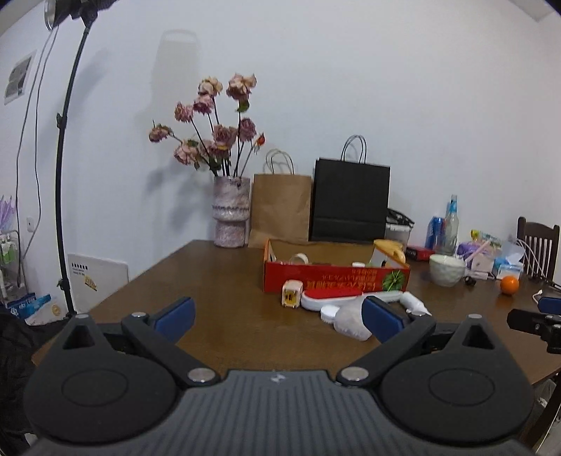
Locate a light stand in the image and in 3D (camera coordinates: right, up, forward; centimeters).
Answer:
[59,175], at (-75.0, 19.9, 64.1)

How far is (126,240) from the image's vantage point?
1.035 meters

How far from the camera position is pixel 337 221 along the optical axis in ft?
2.850

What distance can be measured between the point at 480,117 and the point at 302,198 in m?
0.957

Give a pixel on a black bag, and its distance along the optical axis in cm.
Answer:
(351,202), 85.6 cm

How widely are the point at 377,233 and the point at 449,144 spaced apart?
54.3 centimetres

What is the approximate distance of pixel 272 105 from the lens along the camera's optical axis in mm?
911

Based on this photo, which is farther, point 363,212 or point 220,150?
point 363,212

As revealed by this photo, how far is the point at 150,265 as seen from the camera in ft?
3.441

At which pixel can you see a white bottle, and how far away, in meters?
[349,321], 0.387 meters

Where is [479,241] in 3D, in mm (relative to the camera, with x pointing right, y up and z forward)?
(872, -32, 891)

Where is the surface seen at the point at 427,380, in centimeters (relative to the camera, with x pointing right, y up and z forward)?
(3.7, -3.7, 5.0)

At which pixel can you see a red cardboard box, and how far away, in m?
(337, 279), 0.539 m

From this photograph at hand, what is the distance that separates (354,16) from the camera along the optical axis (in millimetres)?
810

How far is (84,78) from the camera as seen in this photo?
89.0 centimetres

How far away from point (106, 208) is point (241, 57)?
2.904 ft

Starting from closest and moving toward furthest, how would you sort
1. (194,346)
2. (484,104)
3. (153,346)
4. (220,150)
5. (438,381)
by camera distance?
(438,381), (153,346), (194,346), (220,150), (484,104)

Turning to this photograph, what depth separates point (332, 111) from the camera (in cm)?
90.5

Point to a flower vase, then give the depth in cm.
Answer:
(231, 216), 86.8 cm

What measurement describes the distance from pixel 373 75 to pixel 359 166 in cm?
42.3

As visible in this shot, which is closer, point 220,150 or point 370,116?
point 220,150

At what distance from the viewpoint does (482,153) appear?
89.1 centimetres

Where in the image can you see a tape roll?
(300,257)
